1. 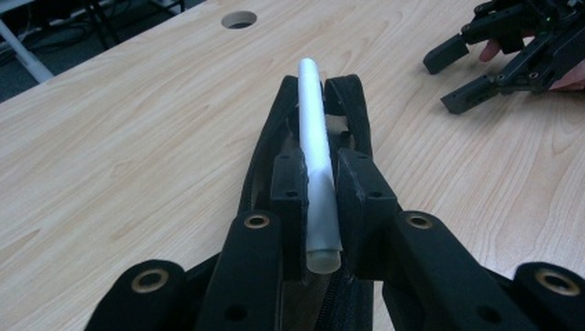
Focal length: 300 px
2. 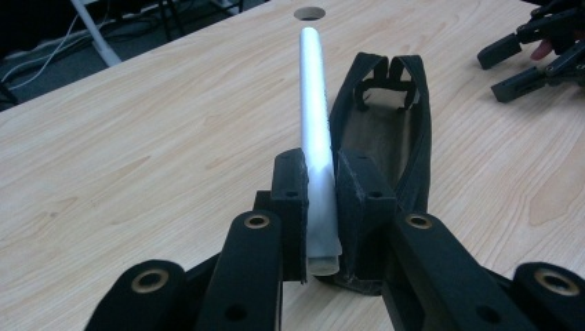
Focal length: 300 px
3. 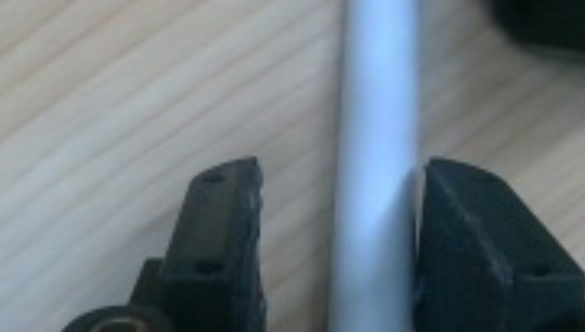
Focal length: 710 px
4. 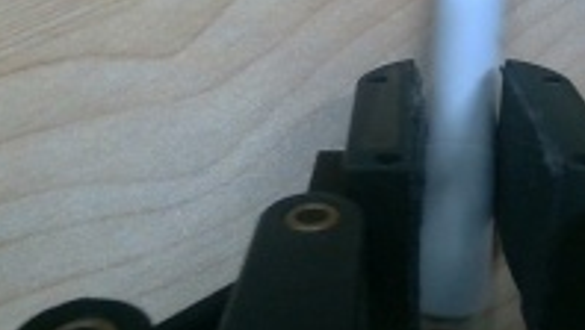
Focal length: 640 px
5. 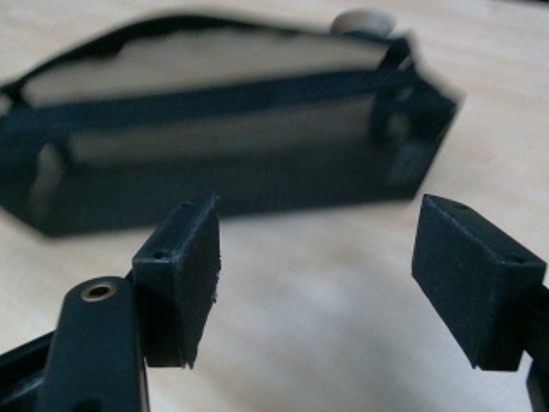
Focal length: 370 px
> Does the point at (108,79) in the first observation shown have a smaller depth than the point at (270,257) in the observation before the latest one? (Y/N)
N
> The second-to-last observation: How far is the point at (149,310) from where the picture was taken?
4.6 inches
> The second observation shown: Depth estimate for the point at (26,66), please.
62.6 inches
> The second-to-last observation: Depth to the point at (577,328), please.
3.1 inches
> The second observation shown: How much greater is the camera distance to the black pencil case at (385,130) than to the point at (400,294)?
8.9 inches
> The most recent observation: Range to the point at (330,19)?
12.1 inches
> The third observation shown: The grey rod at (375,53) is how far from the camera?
4.1 inches
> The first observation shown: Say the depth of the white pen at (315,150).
5.2 inches
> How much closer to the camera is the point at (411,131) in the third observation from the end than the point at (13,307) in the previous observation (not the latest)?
0.8 inches
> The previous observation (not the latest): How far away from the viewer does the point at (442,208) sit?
3.6 inches
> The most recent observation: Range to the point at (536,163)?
7.8 inches
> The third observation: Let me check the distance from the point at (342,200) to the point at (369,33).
1.0 inches
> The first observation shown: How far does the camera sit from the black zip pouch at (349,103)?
7.7 inches
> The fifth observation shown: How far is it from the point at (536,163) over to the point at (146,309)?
8.5 inches
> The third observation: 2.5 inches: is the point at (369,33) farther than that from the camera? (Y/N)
Y
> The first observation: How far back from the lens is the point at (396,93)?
12.1 inches
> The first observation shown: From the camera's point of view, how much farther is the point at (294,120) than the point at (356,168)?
4.6 inches
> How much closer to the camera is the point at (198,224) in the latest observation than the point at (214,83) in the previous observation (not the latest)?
1.7 inches
